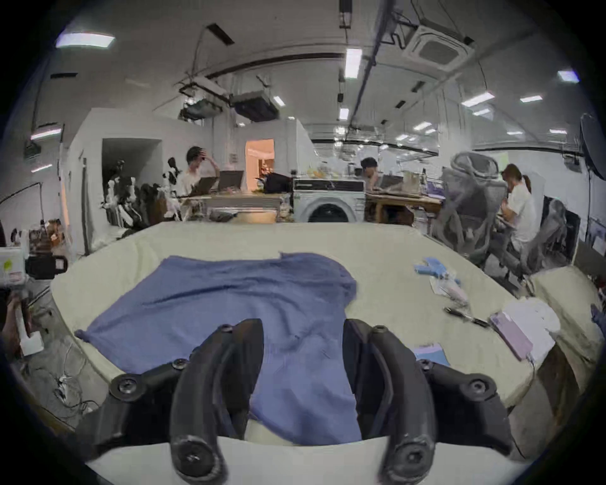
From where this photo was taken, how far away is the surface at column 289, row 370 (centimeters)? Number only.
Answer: 23.3
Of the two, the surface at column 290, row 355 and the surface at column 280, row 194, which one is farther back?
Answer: surface at column 280, row 194
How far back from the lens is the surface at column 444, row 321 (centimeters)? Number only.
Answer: 29.1
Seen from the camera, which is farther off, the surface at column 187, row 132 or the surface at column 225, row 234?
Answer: surface at column 187, row 132
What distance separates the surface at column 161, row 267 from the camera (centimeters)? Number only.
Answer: 50.1
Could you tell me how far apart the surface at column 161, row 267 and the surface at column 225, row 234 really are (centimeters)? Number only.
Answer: 43.6
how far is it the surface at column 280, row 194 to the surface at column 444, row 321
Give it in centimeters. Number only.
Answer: 127.3
